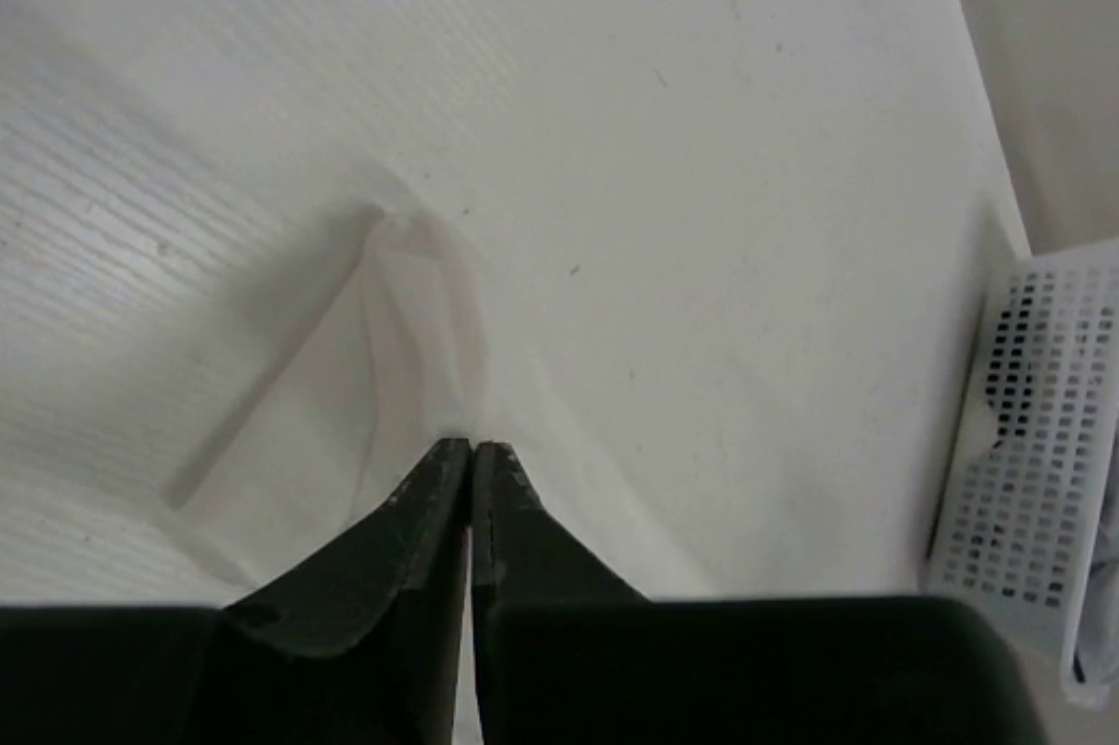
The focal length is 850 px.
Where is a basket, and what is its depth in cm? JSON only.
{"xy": [1076, 320], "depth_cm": 59.9}
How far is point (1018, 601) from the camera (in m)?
0.564
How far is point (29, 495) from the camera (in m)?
0.171
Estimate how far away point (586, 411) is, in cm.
30.5
